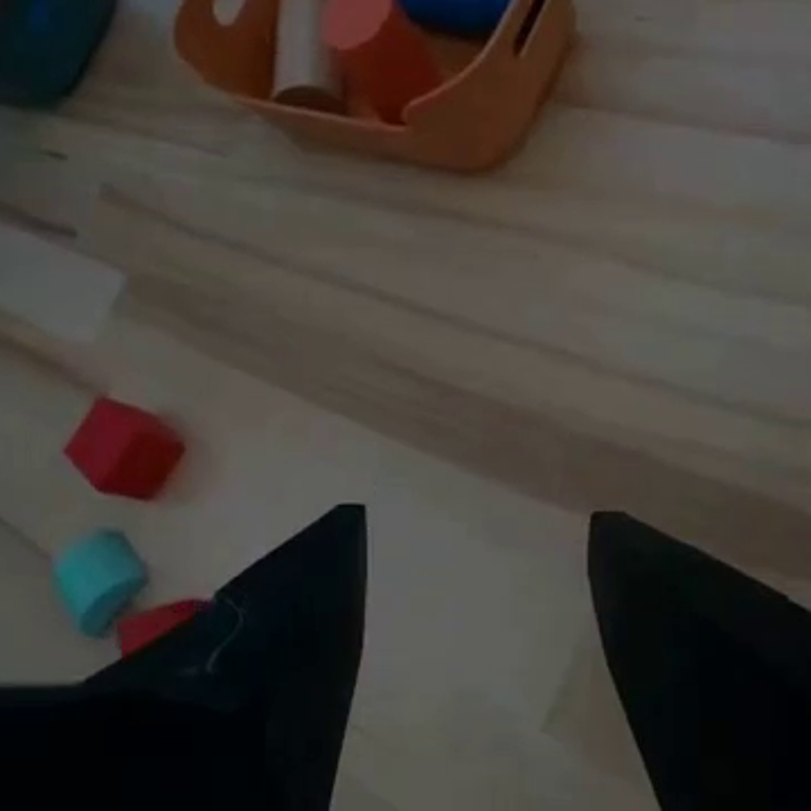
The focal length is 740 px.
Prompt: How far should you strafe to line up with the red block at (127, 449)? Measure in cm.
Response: left: 12.7

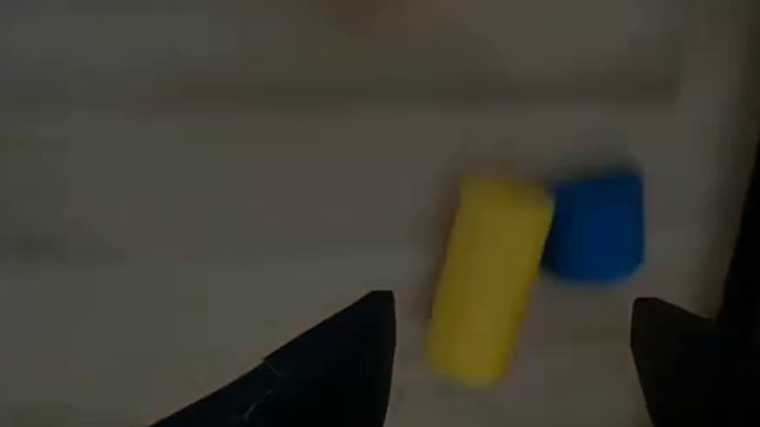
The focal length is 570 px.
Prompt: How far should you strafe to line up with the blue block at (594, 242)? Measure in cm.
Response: right: 3.2

